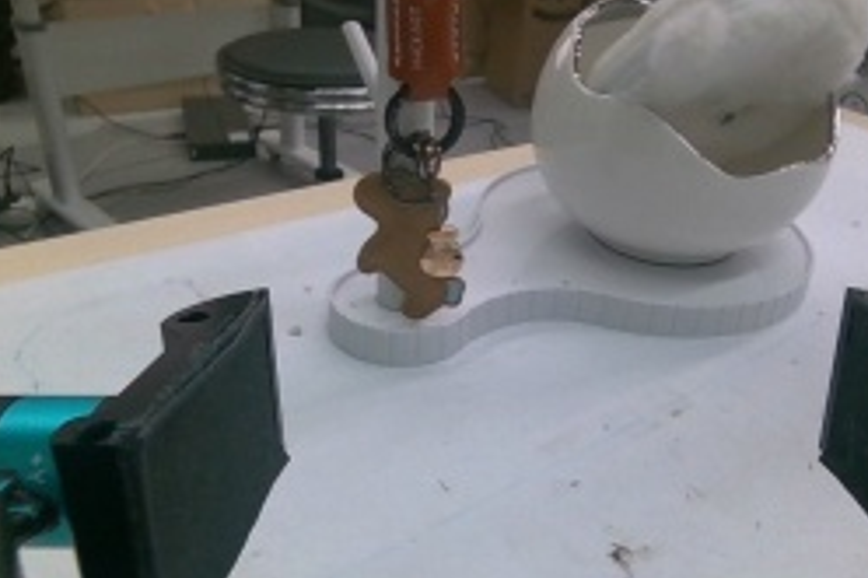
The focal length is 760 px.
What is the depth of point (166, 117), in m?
2.332
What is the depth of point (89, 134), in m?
2.152
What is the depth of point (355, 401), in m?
0.273
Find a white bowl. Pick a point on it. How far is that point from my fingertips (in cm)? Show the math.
Where the fingertips would meet: at (551, 379), depth ≈ 11.4 cm
White bowl: at (680, 201), depth ≈ 30.8 cm
Forward = object depth - fingertip depth = 30.8 - 11.4 = 19.4 cm
Right of the fingertips ≈ 6.9 cm
Down from the fingertips ≈ -5.9 cm
Total distance = √(forward² + right² + down²) = √(19.4² + 6.9² + (-5.9)²) = 21.4 cm
